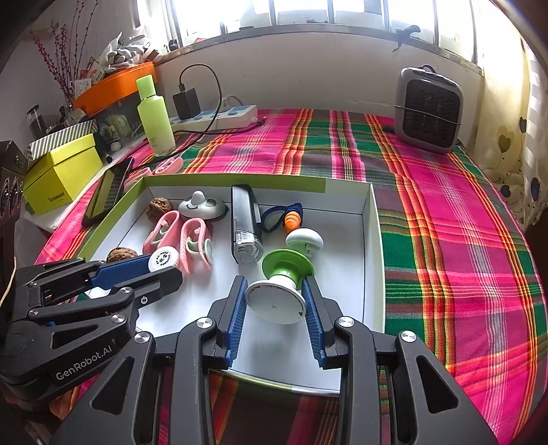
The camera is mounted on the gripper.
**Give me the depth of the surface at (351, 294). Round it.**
5 in

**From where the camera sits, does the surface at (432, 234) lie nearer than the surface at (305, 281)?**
no

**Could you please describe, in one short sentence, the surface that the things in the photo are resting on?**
They are on a table covered with a brightly coloured plaid tablecloth.

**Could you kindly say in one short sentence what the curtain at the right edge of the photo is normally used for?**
A curtain is normally used to cover a window for privacy or to block light.

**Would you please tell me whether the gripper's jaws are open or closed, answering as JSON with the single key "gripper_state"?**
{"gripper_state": "open"}

